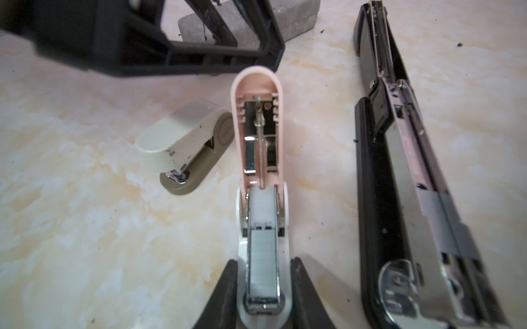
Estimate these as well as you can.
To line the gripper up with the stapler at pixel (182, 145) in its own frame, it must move 4.9 cm up.
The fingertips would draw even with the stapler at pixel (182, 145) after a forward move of 3.7 cm.
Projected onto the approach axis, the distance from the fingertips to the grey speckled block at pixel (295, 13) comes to 19.5 cm.
